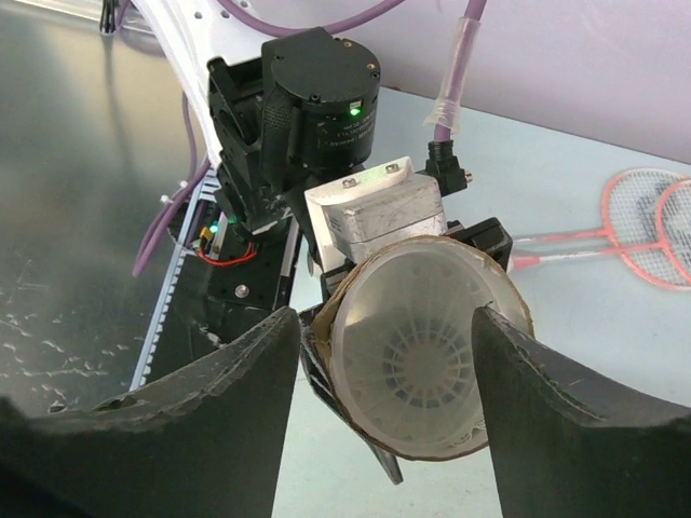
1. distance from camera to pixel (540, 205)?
63.9 centimeters.
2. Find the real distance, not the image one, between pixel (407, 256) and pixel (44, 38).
69.1 centimeters.
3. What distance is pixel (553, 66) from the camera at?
64.9 centimeters.
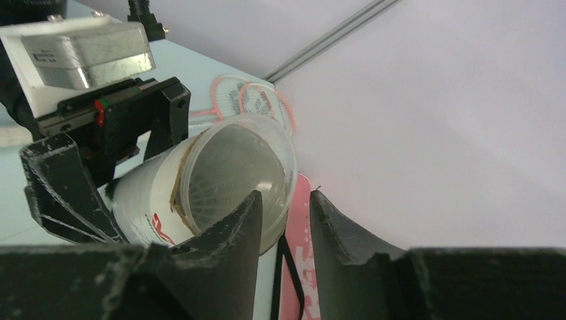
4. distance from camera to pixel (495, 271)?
3.2 centimeters.
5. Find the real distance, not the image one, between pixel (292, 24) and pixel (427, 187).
55.8 centimeters.
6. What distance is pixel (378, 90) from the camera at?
78.7 centimeters.
